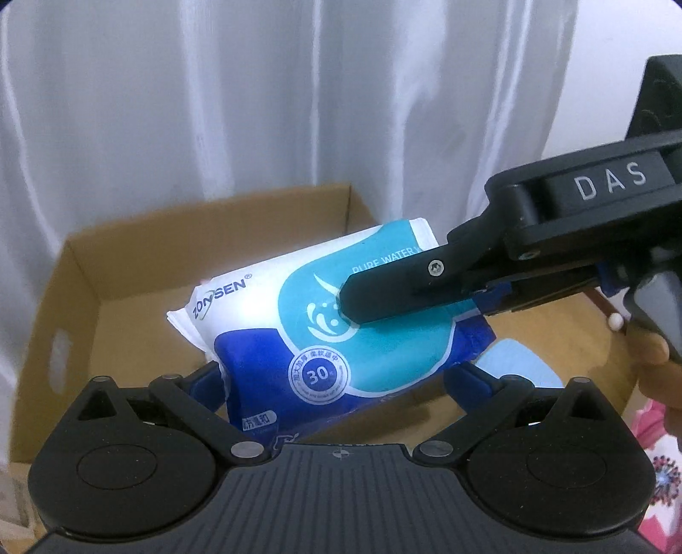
distance from camera to point (93, 400) in cm? Roughly is fine. Reply in plain English. -> The depth is 7 centimetres.
Which would the camera see as farther away: point (184, 162) or point (329, 398)? Reply in plain English. -> My answer is point (184, 162).
Is point (296, 244) nearer to the camera than point (159, 220), or the other way round? Reply in plain English. -> Closer: point (159, 220)
Find the distance between point (93, 400) and point (184, 162). Report lengths in cm. Roughly is fine. Reply in plain English. -> It's about 35 centimetres.
How far is point (92, 297) from point (329, 398) in cm? Roughly is fine. Reply in plain English. -> About 39 centimetres.
how far between point (296, 244) and point (151, 174)
Report lengths in cm. Roughly is fine. Reply in plain English. -> About 21 centimetres, straight-line.
What's the z-distance of point (151, 174) from the camera in cm? Roughly is fine. Reply in plain English. -> It's about 32 centimetres away.
